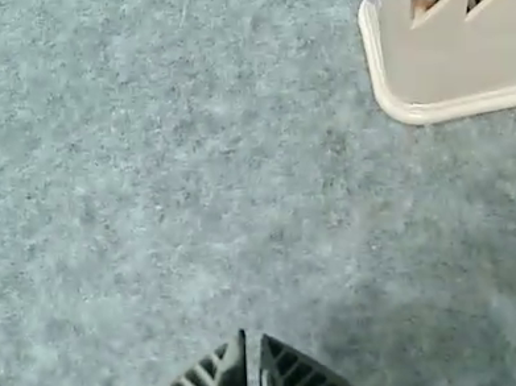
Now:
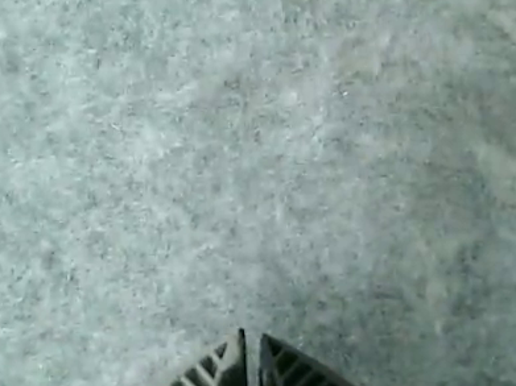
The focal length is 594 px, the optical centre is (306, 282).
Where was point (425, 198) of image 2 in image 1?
[445, 340]
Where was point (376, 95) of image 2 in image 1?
[400, 249]
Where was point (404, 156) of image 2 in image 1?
[426, 302]
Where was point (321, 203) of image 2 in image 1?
[351, 342]
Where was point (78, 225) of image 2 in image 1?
[133, 357]
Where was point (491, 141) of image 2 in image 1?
[503, 291]
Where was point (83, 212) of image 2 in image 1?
[138, 345]
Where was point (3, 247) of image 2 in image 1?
[64, 375]
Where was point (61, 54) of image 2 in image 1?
[129, 209]
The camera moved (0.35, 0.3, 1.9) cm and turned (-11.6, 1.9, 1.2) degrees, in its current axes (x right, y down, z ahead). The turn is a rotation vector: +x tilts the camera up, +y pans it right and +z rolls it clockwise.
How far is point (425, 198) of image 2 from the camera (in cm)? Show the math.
In image 1: (445, 340)
Lens distortion: small
With the camera's turn undone = (445, 340) rotated by (11.6, -1.9, -1.2) degrees = (424, 217)
Disparity in y = 217 - 198 = 19 px
Pixels from centre = 217 - 282 = -65 px
Depth = (focal length * move down - pixels from centre * move ahead) / disparity = (594 * 0.3 - (-65) * 1.9) / 19 = (178.2 - (-123.5)) / 19 = 301.7 / 19 = 15.9 cm
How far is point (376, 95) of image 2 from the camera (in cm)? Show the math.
In image 1: (400, 249)
Lens distortion: small
With the camera's turn undone = (400, 249) rotated by (11.6, -1.9, -1.2) degrees = (381, 124)
Disparity in y = 124 - 95 = 29 px
Pixels from centre = 124 - 282 = -158 px
Depth = (focal length * move down - pixels from centre * move ahead) / disparity = (594 * 0.3 - (-158) * 1.9) / 29 = (178.2 - (-300.2)) / 29 = 478.4 / 29 = 16.5 cm
